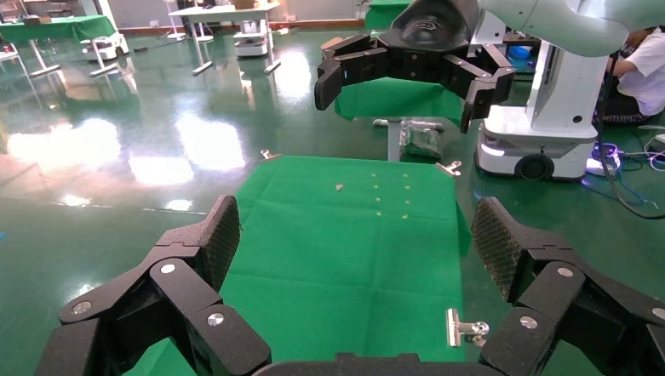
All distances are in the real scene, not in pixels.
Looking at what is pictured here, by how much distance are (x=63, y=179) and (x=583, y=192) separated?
292.3 cm

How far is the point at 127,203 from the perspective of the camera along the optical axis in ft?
6.586

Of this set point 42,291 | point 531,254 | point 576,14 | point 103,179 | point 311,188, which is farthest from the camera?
point 103,179

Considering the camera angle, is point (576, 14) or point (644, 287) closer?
point (576, 14)

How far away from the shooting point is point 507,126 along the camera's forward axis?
198.5 cm

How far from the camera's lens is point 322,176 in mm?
1050

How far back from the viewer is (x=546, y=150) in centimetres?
193.3

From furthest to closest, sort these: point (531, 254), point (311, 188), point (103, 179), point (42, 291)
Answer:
point (103, 179)
point (42, 291)
point (311, 188)
point (531, 254)

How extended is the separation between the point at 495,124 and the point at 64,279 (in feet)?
7.202

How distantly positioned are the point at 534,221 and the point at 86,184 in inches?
95.27

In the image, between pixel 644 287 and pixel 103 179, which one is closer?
pixel 644 287

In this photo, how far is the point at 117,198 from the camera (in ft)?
6.715

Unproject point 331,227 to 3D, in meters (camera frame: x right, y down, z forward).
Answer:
(-0.001, 0.093, 0.869)

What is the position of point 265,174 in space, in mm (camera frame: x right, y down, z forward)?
(-188, -37, 1046)

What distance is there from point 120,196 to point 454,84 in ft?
7.161

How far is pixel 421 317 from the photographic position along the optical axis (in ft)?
2.176

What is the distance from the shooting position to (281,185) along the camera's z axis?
1.006 metres

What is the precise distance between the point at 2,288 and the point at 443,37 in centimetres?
194.4

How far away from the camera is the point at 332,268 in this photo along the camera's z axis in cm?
76.1

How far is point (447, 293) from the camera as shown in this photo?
2.318 ft

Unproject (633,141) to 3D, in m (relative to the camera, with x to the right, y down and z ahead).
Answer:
(1.968, -0.303, 2.369)

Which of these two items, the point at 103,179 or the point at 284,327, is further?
the point at 103,179

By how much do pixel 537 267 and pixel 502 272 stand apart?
19mm
